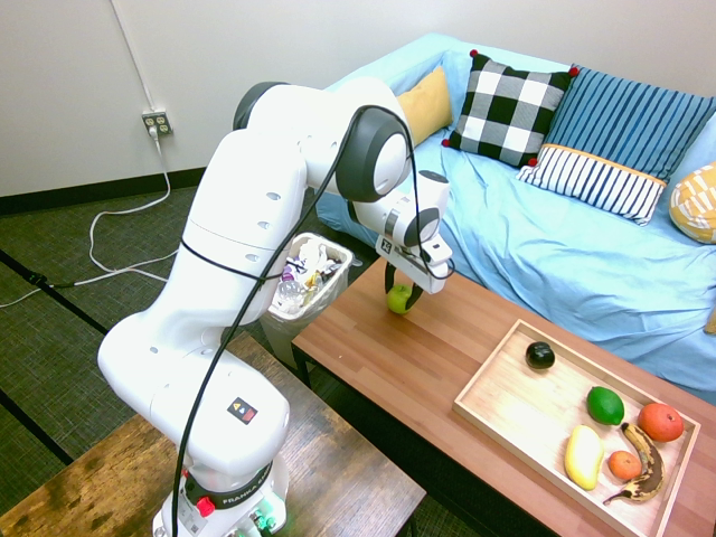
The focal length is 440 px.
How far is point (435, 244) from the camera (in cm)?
97.9
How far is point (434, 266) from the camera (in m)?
0.97
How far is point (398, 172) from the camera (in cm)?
49.1
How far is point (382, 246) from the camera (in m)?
1.09
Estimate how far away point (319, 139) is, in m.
0.48
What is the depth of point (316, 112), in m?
0.49
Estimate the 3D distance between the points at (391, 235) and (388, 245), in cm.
18.5
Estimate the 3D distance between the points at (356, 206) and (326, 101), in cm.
40.1
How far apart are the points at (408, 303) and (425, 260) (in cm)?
15.9
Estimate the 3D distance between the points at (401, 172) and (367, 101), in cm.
13.1
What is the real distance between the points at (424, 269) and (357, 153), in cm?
56.9
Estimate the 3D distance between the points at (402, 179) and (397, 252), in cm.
55.2
